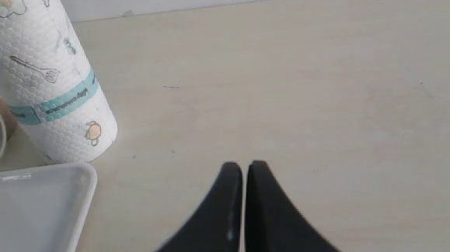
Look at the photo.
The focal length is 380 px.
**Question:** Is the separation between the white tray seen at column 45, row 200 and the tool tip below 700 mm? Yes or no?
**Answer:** Yes

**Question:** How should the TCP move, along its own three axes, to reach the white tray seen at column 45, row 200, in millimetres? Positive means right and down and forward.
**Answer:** [-186, 154, 203]

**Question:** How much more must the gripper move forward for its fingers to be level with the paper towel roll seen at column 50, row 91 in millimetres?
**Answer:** 219

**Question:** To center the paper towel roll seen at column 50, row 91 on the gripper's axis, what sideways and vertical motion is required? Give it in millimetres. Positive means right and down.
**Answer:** [-171, 51]

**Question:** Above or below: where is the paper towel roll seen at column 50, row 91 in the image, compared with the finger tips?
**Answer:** Above

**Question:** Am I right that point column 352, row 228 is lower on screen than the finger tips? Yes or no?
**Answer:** Yes

